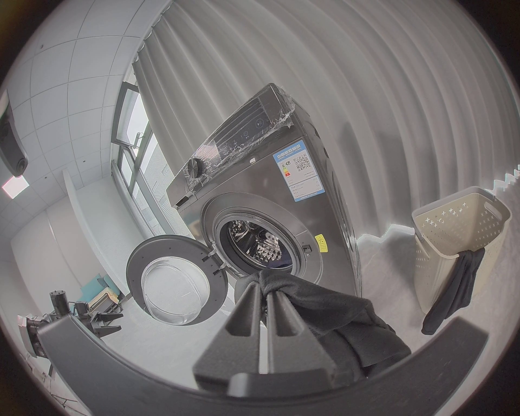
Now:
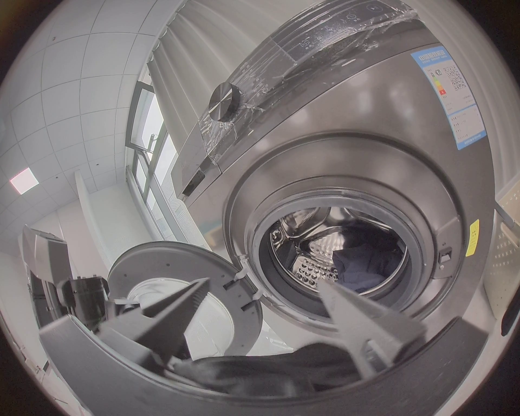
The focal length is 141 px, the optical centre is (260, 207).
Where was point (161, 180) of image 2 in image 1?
[146, 173]
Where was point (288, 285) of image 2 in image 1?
[244, 261]
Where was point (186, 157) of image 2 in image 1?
[177, 186]
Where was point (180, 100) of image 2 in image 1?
[164, 109]
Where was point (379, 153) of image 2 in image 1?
[257, 201]
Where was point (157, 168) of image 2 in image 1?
[142, 163]
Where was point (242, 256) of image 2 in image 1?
[213, 241]
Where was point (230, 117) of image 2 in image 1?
[198, 176]
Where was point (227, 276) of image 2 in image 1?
[204, 253]
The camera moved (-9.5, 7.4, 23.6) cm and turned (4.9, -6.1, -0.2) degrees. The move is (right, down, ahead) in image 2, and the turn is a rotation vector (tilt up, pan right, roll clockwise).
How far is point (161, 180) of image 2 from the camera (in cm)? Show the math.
Match in image 1: (146, 173)
Lens distortion: too large to triangulate
Depth ≈ 215.2 cm
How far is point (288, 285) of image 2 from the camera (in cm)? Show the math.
Match in image 1: (244, 261)
Lens distortion: too large to triangulate
Depth ≈ 35.1 cm
